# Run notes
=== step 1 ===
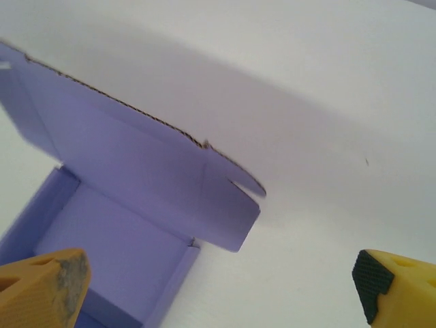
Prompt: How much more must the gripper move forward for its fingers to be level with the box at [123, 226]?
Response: Around 14.5 centimeters forward.

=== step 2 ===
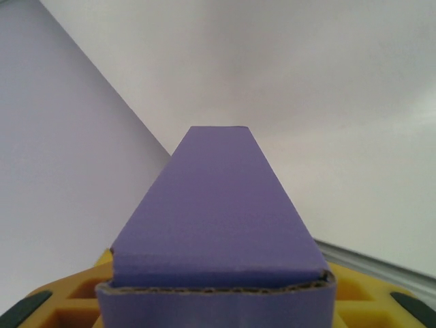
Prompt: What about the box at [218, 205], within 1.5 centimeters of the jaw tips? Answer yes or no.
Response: No

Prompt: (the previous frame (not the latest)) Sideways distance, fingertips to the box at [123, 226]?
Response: Roughly 9.8 centimeters to the left for the box at [123, 226].

